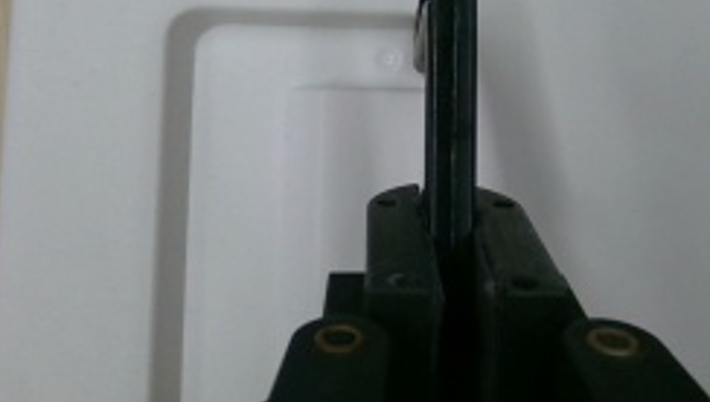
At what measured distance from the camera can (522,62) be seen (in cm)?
17.3

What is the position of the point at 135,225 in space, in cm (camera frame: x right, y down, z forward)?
(-6.2, 0.7, 18.1)

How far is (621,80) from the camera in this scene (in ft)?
0.561

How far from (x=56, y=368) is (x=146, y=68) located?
87 mm

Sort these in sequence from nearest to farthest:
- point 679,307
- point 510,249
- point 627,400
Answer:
1. point 627,400
2. point 510,249
3. point 679,307

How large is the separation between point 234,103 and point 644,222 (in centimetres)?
12.0

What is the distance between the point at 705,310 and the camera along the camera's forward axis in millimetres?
166

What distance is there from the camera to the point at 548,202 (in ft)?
0.560

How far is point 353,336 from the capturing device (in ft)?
0.243

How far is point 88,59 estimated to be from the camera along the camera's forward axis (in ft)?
0.603

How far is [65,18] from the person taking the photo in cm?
18.4

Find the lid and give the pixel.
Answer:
(647, 132)

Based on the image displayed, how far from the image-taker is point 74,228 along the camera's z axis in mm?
181

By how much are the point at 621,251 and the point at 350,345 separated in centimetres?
12.0

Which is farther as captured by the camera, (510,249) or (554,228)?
(554,228)

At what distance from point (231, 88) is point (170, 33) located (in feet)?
0.077

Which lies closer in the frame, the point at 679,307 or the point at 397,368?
the point at 397,368

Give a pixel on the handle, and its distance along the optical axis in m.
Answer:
(449,59), 0.093 m

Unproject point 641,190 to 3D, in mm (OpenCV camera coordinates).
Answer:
(78, -3, 169)
